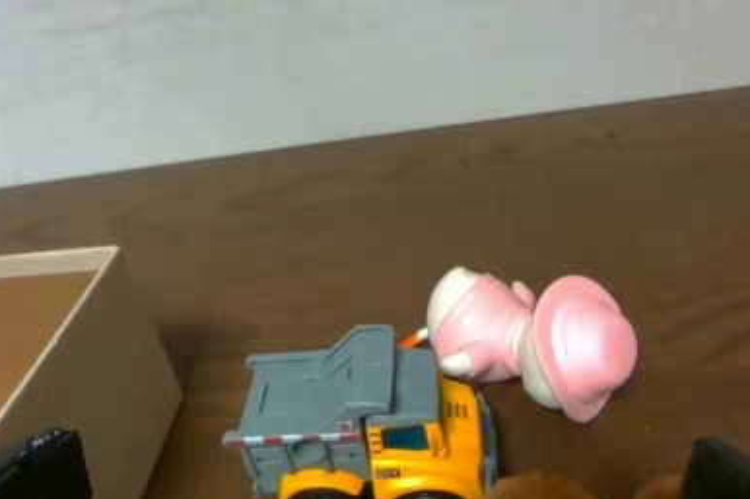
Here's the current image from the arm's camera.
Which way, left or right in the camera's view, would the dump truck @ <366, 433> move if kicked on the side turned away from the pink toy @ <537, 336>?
right

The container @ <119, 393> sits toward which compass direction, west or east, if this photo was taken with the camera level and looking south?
east

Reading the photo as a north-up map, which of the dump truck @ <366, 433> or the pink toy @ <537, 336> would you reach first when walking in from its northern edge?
the pink toy

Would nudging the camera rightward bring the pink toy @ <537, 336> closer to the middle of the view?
yes

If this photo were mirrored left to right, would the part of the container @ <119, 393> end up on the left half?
no

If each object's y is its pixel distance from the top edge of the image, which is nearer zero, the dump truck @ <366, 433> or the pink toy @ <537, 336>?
the pink toy

